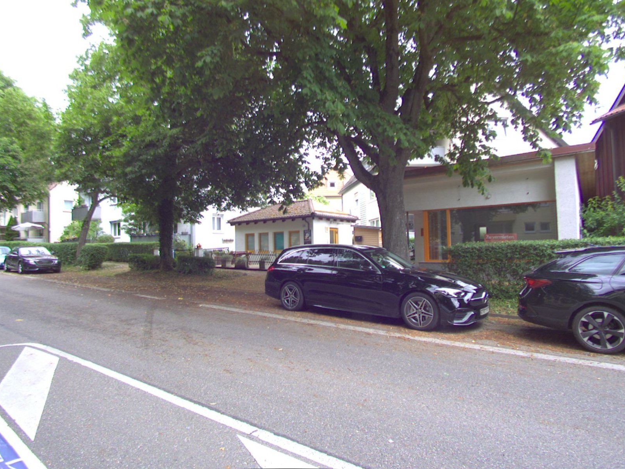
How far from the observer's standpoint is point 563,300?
220 inches

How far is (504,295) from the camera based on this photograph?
28.2 feet

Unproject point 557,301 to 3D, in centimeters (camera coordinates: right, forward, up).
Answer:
(340, 565, -91)

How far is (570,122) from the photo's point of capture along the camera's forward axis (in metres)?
7.31

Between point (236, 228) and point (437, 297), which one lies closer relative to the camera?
point (437, 297)

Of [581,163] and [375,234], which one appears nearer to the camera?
[581,163]

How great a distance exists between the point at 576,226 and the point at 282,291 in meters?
9.38

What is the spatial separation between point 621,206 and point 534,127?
8.96 meters

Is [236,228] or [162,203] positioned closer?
[162,203]

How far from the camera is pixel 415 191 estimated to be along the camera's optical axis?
602 inches

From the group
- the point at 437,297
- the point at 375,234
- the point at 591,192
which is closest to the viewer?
the point at 437,297

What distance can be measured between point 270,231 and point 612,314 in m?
18.6

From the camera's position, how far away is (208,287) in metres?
13.2

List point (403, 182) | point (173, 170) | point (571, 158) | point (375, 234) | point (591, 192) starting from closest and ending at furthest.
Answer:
point (403, 182) → point (571, 158) → point (173, 170) → point (591, 192) → point (375, 234)

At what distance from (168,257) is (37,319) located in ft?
29.9

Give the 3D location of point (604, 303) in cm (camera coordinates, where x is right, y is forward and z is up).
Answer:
(393, 550, -90)

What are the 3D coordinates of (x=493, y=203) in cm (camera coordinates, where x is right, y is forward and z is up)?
(619, 1372, 105)

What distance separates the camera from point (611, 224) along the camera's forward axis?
13.0 meters

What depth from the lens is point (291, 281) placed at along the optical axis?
27.6ft

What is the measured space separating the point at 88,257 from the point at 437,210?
1785 cm

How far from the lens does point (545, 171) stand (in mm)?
12902

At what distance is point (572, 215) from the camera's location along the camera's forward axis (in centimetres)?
1213

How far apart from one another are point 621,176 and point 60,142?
66.3 feet
